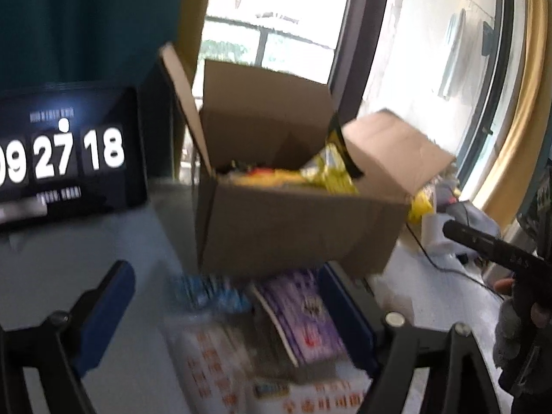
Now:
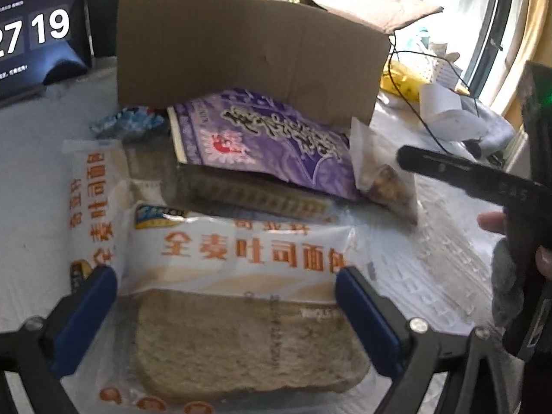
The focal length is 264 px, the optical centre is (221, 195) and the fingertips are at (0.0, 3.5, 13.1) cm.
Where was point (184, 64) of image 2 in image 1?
[263, 250]
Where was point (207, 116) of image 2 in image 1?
[294, 313]
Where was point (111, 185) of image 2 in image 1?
[226, 365]
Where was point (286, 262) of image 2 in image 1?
[341, 405]
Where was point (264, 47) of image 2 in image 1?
[322, 233]
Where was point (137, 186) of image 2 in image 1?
[245, 365]
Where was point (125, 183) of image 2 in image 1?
[237, 364]
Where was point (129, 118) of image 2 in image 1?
[219, 295]
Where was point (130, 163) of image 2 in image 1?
[233, 343]
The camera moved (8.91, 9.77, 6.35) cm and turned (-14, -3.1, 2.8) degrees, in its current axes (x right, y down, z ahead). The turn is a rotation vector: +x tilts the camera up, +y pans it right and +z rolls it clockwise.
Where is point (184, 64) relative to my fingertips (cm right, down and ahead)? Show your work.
In image 1: (263, 250)
Lens distortion: too large to triangulate
Depth by eye ≈ 20.0 cm
Right of the camera ≈ -3.2 cm
Down from the camera ≈ -10.9 cm
Offset = (right, down, depth) - fingertips = (-3.2, -10.9, 20.0) - (0.0, 3.5, 13.1) = (-3.2, -14.4, 6.9) cm
If I closed now, would that point be between the fingertips? no
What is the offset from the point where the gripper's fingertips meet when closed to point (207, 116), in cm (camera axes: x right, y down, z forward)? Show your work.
In image 1: (294, 313)
Lens distortion: too large to triangulate
Depth by eye ≈ 16.2 cm
Right of the camera ≈ -0.9 cm
Down from the camera ≈ -5.0 cm
Offset = (right, down, depth) - fingertips = (-0.9, -5.0, 16.2) - (0.0, 3.5, 13.1) = (-0.9, -8.5, 3.1) cm
If I closed now, would that point be between the fingertips? no
